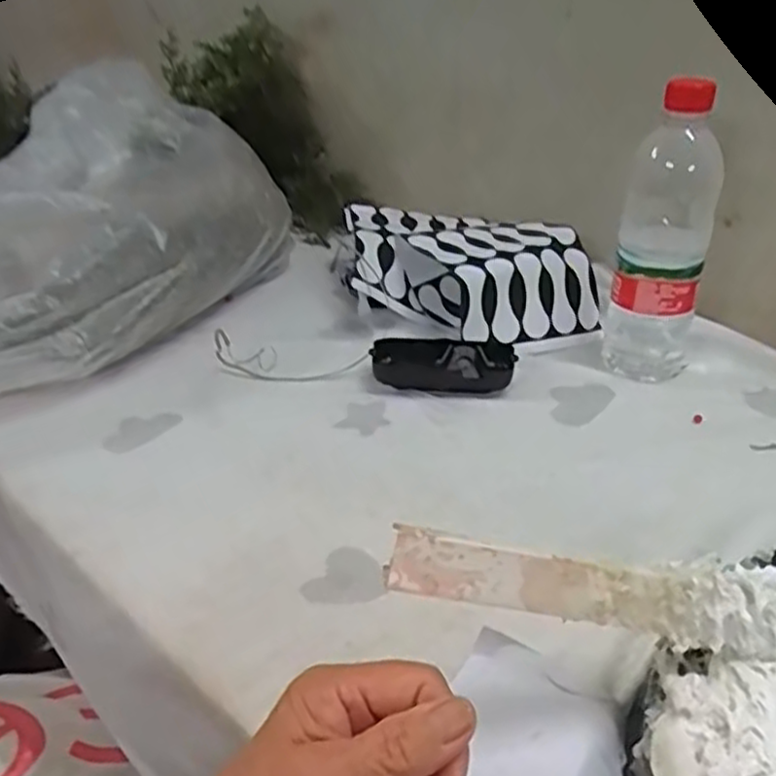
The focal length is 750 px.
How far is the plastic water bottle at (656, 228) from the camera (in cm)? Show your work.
Endpoints: (699, 78), (633, 380)
Actual size ≈ 23.6 cm
Size in the image = sqrt((699 - 633)^2 + (380 - 78)^2) = 309 px
Distance from the camera = focal length * actual size / size in the image = 750 * 23.6 / 309 = 57.3 cm
